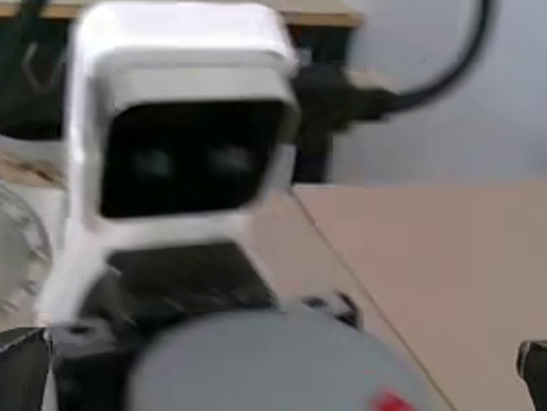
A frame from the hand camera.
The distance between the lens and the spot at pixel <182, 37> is 16.4 cm.
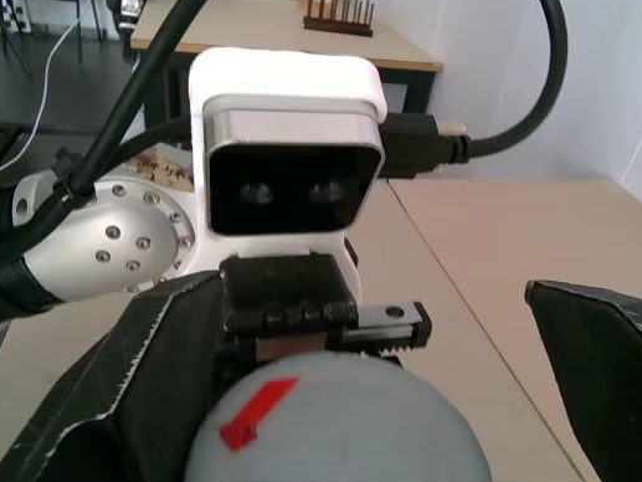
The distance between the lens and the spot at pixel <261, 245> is 14.9 cm.
